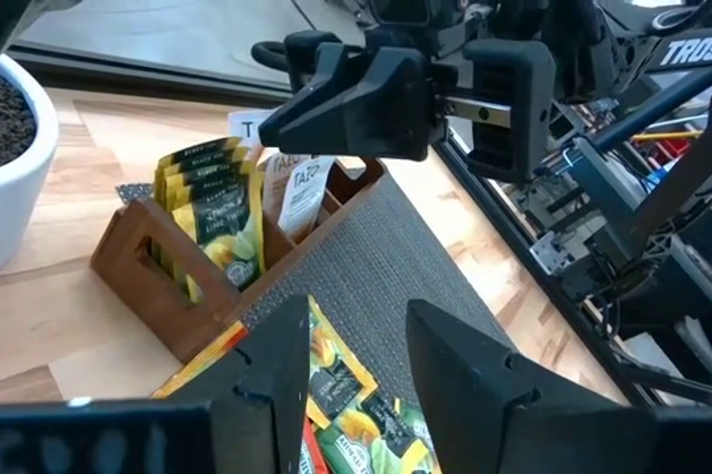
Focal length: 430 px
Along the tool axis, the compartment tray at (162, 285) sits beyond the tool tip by 10 cm.
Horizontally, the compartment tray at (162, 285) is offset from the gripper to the left.
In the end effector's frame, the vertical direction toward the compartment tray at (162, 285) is down.
